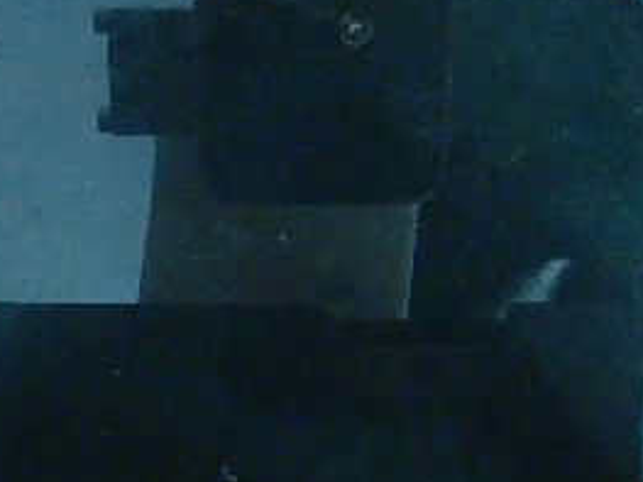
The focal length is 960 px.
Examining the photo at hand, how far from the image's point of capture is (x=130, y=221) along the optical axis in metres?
0.08

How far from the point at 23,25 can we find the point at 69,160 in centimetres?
1.2

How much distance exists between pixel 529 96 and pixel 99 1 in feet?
0.12

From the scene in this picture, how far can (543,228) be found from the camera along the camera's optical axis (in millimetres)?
85

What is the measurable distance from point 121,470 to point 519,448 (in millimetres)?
36

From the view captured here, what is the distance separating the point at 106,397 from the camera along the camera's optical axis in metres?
0.09

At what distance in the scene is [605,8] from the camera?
0.08 m

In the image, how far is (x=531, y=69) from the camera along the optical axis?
0.08 metres

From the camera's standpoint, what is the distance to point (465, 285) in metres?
0.09

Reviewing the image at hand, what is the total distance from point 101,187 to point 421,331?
3.1 centimetres

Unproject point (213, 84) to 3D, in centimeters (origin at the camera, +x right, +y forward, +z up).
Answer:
(-0.9, 8.1, 1.3)

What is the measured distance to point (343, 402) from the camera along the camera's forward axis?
8.7cm

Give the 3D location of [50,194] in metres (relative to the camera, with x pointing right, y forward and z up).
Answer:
(-0.024, 0.082, 0.004)

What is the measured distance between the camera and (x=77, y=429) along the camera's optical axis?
3.38 inches

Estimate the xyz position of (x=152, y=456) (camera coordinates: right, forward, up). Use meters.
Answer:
(-0.015, 0.087, -0.020)

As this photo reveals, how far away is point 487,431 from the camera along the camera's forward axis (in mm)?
88

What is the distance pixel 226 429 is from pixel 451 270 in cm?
2.5
